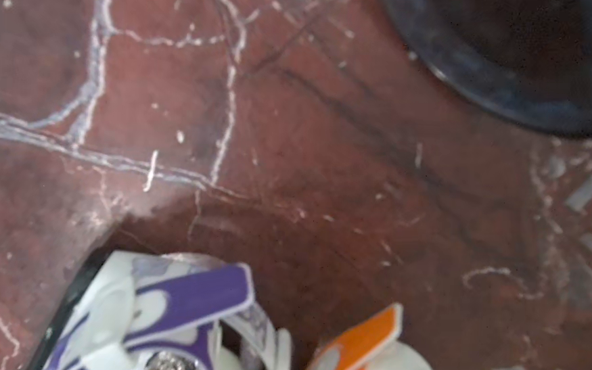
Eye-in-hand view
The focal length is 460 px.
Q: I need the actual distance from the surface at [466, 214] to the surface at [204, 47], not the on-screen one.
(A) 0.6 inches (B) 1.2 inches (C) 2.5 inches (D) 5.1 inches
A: C
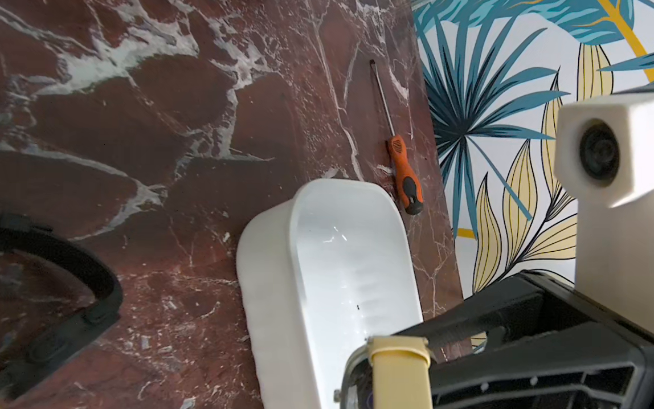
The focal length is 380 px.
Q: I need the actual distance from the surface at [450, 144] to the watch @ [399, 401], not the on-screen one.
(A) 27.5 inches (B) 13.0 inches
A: A
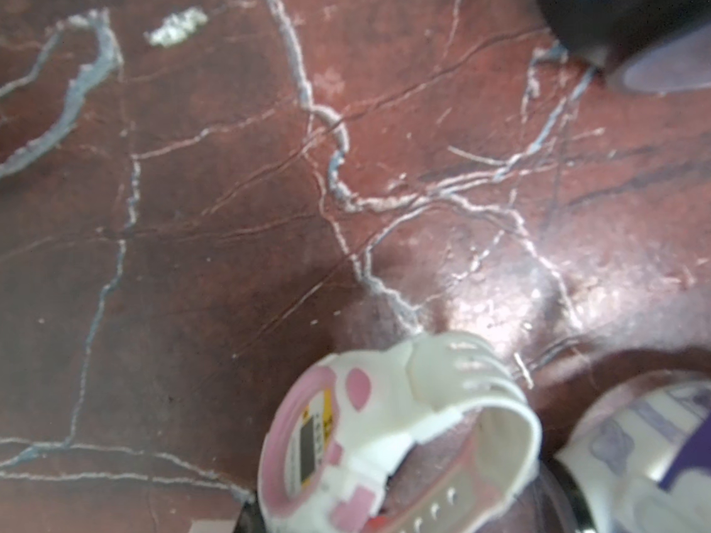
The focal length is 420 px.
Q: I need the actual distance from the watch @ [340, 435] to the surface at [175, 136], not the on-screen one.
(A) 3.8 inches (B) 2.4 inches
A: B
